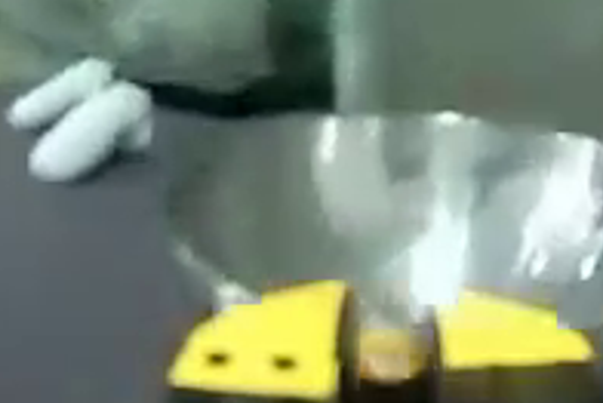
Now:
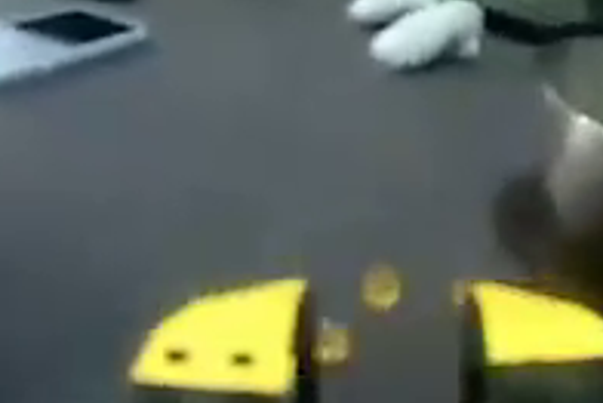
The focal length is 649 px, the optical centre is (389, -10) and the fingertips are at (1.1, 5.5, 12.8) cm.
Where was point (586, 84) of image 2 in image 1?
[242, 198]
